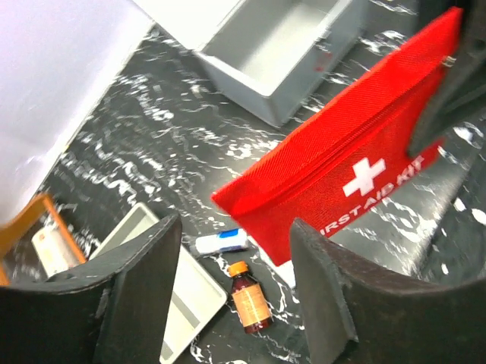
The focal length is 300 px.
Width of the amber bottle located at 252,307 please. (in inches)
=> It measures about 1.7 in.
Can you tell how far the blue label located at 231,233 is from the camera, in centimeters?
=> I'd estimate 47.6 cm.
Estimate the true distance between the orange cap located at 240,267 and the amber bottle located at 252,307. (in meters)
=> It comes to 0.060 m.
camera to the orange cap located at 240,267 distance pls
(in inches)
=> Close to 17.8 in.
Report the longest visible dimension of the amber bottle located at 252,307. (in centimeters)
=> Approximately 9.6 cm.
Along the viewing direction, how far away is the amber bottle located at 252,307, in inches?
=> It's about 16.6 in away.
